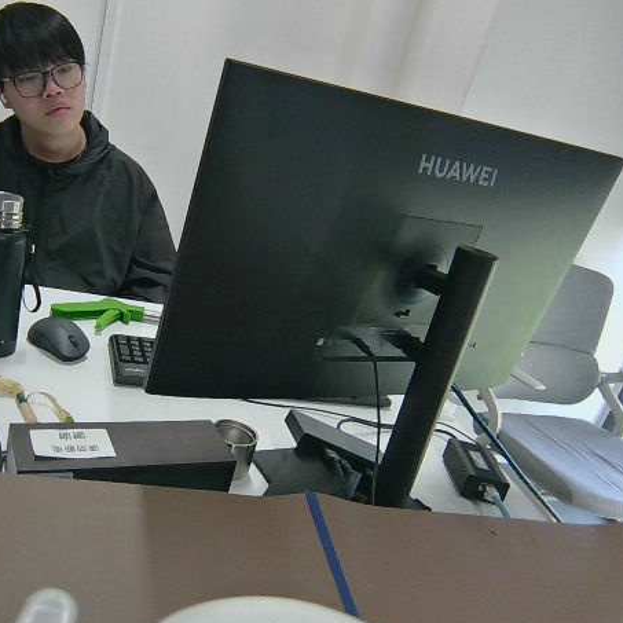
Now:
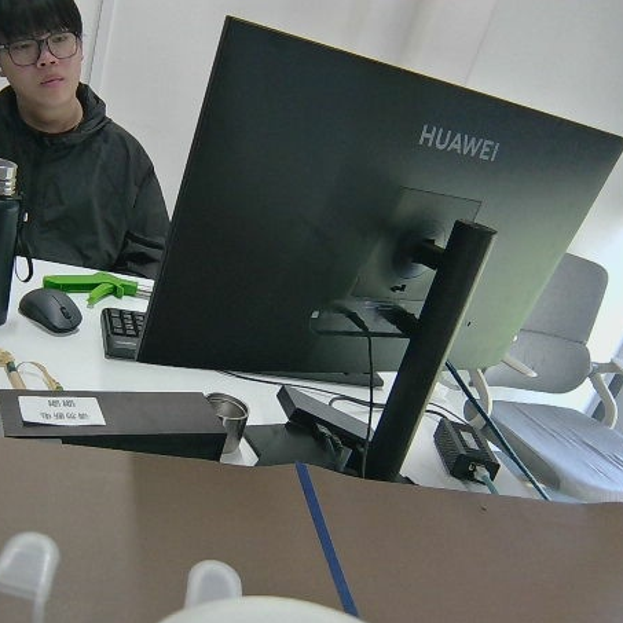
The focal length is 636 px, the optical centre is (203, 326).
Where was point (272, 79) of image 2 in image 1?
[272, 116]
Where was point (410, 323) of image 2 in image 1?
[415, 347]
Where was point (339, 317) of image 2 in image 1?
[344, 343]
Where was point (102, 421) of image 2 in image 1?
[112, 453]
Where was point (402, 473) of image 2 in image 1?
[412, 496]
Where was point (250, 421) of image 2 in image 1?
[259, 446]
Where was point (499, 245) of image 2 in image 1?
[501, 268]
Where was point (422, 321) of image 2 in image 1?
[427, 345]
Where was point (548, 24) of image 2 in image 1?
[543, 39]
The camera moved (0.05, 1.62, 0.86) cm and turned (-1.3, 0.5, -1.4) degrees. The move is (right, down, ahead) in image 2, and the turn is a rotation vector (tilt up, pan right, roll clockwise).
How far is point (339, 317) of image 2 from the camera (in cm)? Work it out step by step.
Match in image 1: (344, 343)
Lens distortion: small
With the camera's turn undone = (344, 343) rotated by (1.3, -0.5, 1.4) degrees = (338, 332)
Parallax in y = 332 - 317 = 15 px
Pixels from centre = 332 - 326 = 6 px
Depth = (focal length × move down - pixels from centre × move ahead) / parallax = (636 × 1.62 - 6 × 0.86) / 15 = (1030.32 - 5.16) / 15 = 1025.16 / 15 = 68.3 cm
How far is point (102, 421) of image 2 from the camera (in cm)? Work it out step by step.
Match in image 1: (112, 453)
Lens distortion: small
With the camera's turn undone = (112, 453) rotated by (1.3, -0.5, 1.4) degrees = (104, 436)
Parallax in y = 436 - 421 = 15 px
Pixels from centre = 436 - 326 = 110 px
Depth = (focal length × move down - pixels from centre × move ahead) / parallax = (636 × 1.62 - 110 × 0.86) / 15 = (1030.32 - 94.6) / 15 = 935.72 / 15 = 62.4 cm
